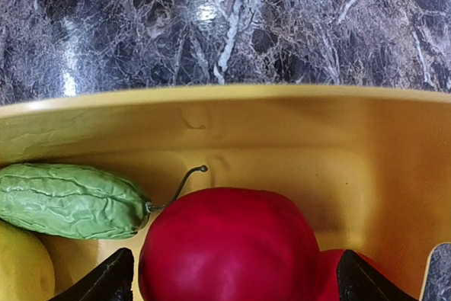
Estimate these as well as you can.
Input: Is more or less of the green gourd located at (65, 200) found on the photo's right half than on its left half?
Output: less
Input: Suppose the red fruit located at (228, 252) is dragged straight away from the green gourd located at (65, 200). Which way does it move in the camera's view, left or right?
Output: right
